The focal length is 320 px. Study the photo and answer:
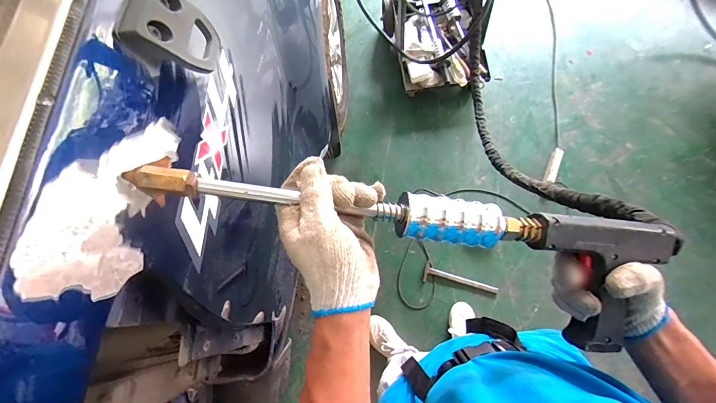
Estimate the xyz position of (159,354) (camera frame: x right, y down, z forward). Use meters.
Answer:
(-0.302, 0.233, 0.491)

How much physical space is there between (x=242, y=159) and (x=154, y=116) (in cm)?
16.0

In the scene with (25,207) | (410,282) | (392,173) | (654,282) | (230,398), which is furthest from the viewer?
(392,173)

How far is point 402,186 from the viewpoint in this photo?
154.3 centimetres

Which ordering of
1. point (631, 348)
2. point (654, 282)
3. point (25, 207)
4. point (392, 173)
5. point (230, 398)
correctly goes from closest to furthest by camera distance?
point (25, 207), point (654, 282), point (631, 348), point (230, 398), point (392, 173)

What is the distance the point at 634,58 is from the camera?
1.355 metres

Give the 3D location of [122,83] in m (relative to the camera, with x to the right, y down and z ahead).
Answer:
(-0.214, -0.107, 0.293)

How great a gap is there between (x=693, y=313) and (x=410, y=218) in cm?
159.0

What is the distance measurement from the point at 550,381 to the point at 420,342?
3.503 feet

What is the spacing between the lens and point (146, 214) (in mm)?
306

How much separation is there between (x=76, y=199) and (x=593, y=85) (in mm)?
1850

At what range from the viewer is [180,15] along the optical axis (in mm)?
322

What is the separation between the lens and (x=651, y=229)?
1.167 ft

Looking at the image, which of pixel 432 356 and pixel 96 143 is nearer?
pixel 96 143

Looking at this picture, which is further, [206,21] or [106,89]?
[206,21]

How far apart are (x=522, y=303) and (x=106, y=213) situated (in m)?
1.434

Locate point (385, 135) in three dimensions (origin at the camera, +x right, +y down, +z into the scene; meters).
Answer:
(0.135, -0.324, 1.579)

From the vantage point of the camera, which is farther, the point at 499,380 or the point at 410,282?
the point at 410,282

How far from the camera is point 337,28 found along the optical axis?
138.7 cm

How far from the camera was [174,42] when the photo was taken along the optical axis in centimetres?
31.7

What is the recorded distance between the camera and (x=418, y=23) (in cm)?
153.2

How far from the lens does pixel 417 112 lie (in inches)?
63.92

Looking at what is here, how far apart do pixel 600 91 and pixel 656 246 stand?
145.9 cm
